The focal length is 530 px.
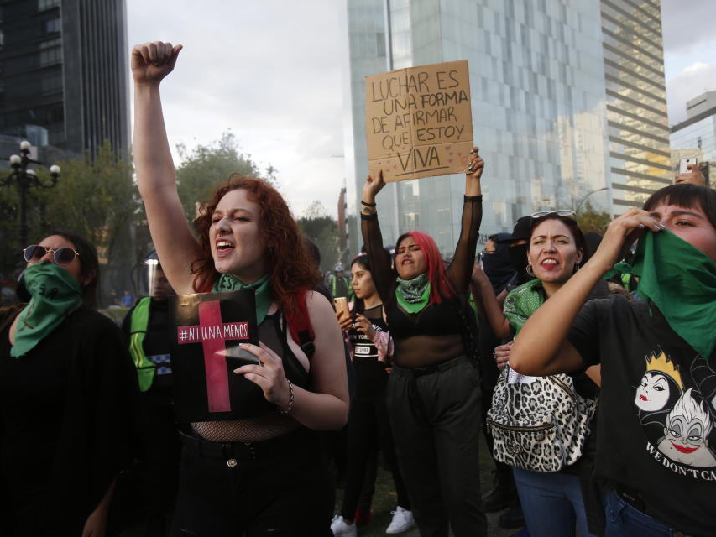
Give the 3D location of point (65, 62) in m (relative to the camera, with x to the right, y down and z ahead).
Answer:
(-35.26, -24.83, 64.89)

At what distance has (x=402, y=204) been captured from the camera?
143 feet

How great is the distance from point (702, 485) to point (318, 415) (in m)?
1.18

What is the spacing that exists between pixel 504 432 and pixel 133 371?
1907mm

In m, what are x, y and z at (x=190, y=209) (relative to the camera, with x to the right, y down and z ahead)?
(-13.76, -4.86, 43.89)

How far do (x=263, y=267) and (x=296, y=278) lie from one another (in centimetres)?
16

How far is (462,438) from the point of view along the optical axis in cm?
327

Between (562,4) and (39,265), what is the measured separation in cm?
7329

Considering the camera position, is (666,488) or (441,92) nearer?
(666,488)

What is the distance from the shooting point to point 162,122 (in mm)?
2204

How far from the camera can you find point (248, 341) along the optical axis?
66.3 inches

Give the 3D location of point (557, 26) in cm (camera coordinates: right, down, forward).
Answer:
(2372, -2872, 6194)

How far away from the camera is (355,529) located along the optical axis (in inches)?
162

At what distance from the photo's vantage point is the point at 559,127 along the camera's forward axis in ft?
194

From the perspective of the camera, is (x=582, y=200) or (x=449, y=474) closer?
(x=449, y=474)

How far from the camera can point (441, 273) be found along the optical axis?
12.1 ft

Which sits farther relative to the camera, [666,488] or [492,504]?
[492,504]

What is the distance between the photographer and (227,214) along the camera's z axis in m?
2.05

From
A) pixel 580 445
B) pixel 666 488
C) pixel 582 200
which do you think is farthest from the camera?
pixel 582 200

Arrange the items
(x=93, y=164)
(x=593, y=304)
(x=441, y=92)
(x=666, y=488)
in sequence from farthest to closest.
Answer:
(x=93, y=164), (x=441, y=92), (x=593, y=304), (x=666, y=488)

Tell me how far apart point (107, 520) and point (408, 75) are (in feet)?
11.6

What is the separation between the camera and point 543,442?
2478mm

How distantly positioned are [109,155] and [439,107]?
111 ft
